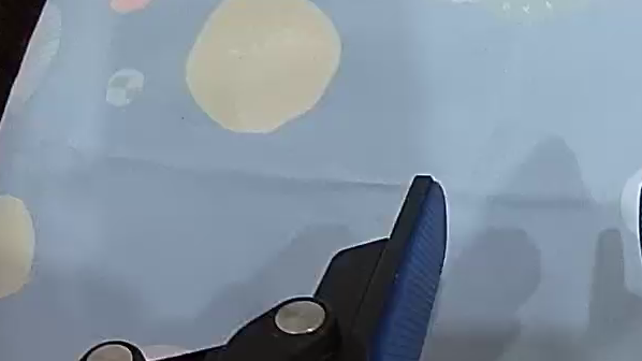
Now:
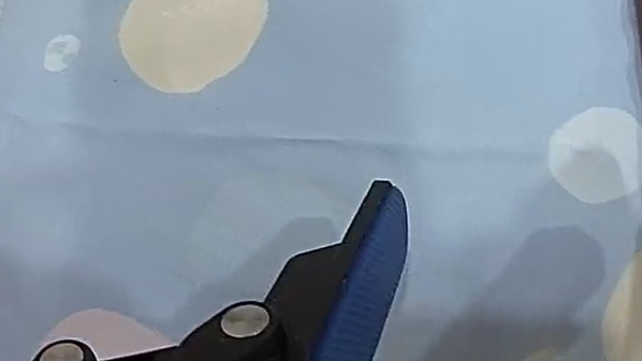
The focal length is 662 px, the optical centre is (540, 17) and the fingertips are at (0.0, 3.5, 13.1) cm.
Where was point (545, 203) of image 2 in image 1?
[616, 251]
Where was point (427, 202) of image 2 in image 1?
[498, 244]
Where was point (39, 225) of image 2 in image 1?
[99, 257]
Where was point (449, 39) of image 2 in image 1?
[522, 87]
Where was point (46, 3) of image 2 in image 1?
[106, 35]
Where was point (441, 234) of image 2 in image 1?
[511, 273]
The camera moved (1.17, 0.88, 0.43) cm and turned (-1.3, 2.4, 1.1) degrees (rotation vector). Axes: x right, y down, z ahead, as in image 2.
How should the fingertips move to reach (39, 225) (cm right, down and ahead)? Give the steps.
Same point in image 1: (99, 257)
Lens distortion: too large to triangulate
Estimated depth ~ 13.6 cm
Right of the camera ~ -13.7 cm
Down from the camera ~ 5.7 cm
Offset = (right, down, depth) - fingertips = (-13.7, 5.7, 13.6) - (0.0, 3.5, 13.1) = (-13.7, 2.2, 0.5) cm
Between the fingers? no
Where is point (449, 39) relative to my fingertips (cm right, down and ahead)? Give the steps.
Same point in image 1: (522, 87)
Lens distortion: small
With the camera's turn undone = (522, 87) rotated by (1.3, -2.4, -1.1) degrees = (495, 73)
Parallax in x = 495 - 449 = 46 px
Pixels from centre = 495 - 540 = -45 px
Depth = (focal length * move right - pixels from centre * move ahead) / parallax = (662 * 1.17 - (-45) * 0.43) / 46 = (774.54 - (-19.35)) / 46 = 793.89 / 46 = 17.3 cm
Right of the camera = (x - centre x) * depth / focal length = (449 - 540) * 17.3 / 662 = -2.4 cm
Down from the camera = (y - centre y) * depth / focal length = (39 - 17) * 17.3 / 662 = 0.6 cm
Offset = (right, down, depth) - fingertips = (-2.4, 0.6, 17.3) - (0.0, 3.5, 13.1) = (-2.4, -2.9, 4.2) cm
Between the fingers? no
